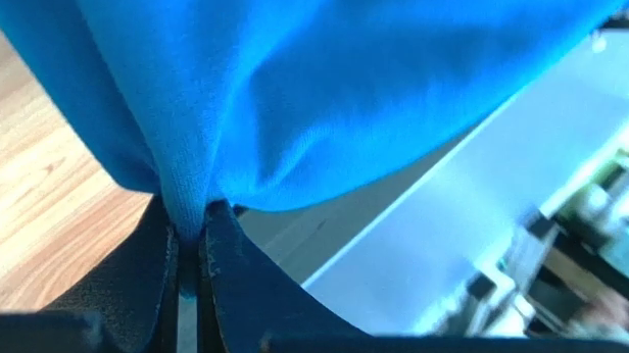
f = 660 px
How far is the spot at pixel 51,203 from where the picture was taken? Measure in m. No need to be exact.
0.21 m

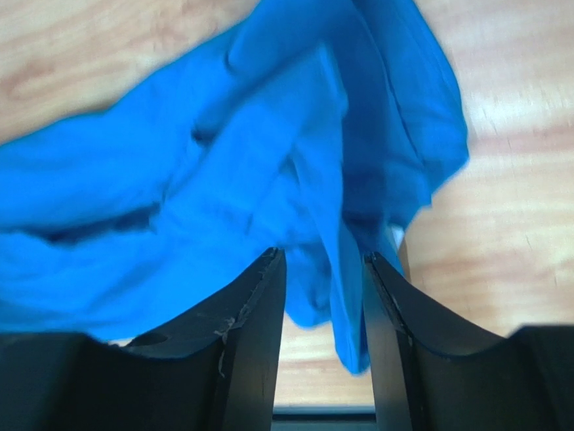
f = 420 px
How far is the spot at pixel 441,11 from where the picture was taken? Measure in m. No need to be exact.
0.22 m

